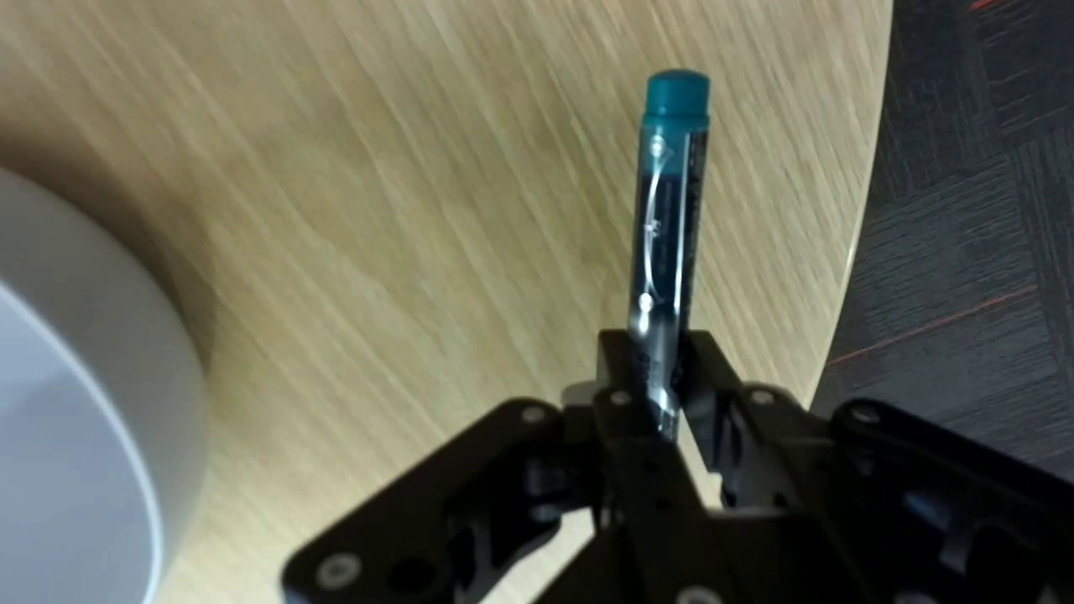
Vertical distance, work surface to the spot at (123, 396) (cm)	6.1
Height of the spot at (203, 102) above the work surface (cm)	0.0
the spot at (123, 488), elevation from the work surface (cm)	1.9
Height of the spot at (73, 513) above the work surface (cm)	2.0
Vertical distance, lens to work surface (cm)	17.3
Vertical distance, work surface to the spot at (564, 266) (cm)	0.0
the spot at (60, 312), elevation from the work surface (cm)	6.0
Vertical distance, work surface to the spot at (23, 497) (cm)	1.8
